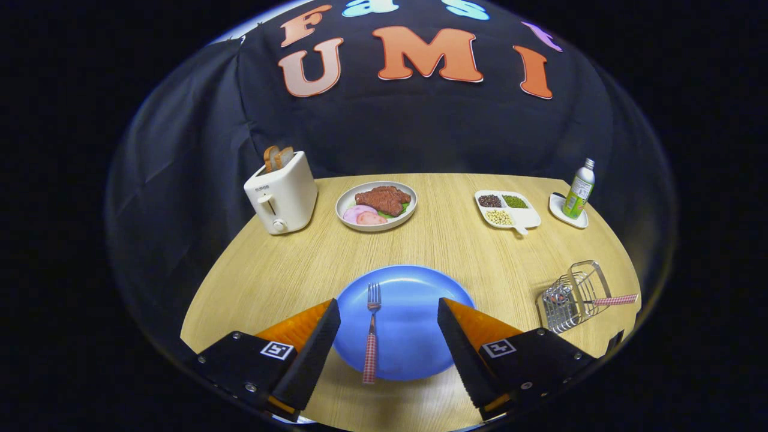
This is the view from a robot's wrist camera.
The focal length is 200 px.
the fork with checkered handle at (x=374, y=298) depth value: 27.6 cm
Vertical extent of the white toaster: 16.6 cm
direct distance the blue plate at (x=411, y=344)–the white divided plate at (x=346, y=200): 41.7 cm
